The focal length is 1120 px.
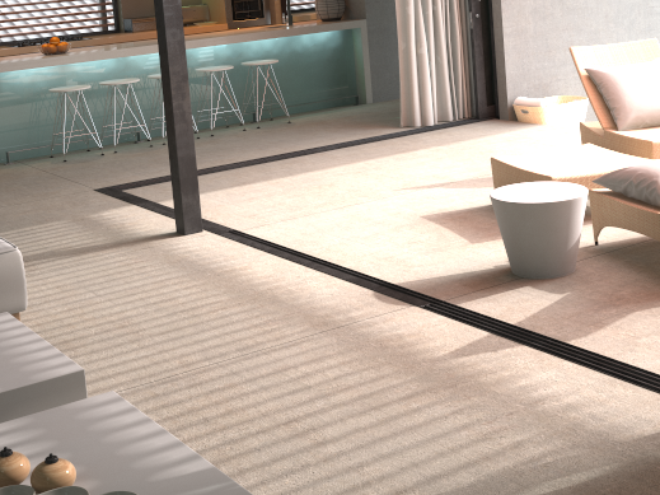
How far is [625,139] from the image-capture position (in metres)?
7.41

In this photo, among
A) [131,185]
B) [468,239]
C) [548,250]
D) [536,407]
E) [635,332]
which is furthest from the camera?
[131,185]

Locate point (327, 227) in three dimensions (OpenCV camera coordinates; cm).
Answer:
(-2, -13, 684)

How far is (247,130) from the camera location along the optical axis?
10780mm

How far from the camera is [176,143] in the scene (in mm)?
6698

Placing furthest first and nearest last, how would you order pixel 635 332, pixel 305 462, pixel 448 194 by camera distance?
1. pixel 448 194
2. pixel 635 332
3. pixel 305 462

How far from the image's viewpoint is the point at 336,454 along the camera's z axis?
3781mm

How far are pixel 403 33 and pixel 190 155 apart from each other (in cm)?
378

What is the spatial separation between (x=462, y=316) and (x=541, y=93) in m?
5.78

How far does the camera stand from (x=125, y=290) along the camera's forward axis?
19.0 feet

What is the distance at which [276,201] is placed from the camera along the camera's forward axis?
25.1ft

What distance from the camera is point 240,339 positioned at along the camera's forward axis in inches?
195

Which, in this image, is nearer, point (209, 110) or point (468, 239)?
point (468, 239)

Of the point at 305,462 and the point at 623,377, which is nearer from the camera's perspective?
the point at 305,462

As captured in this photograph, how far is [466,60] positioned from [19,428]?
7.43 meters

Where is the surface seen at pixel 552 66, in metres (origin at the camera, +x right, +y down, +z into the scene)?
(2.08, -1.67, 10.37)

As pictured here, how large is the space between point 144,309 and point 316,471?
201 cm

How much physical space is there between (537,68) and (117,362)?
6.50 metres

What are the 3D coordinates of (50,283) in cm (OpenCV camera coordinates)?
(-149, 18, 606)

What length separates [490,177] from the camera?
7851 mm

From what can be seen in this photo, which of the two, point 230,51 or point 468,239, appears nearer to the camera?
point 468,239

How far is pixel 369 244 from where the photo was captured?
6.36 meters

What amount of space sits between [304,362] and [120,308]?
1289 mm
